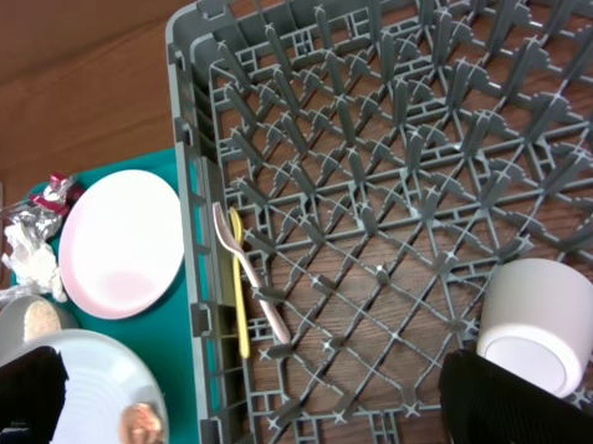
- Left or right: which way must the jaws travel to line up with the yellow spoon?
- Left
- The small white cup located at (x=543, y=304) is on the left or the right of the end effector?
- Right
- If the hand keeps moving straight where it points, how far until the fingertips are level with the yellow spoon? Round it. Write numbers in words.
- Thirty-three centimetres
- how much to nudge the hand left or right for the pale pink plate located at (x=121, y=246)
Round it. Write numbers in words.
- Seventeen centimetres left
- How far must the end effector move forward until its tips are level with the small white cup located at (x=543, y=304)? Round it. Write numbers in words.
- Fifteen centimetres
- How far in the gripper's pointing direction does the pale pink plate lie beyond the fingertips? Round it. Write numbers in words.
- Thirty-eight centimetres
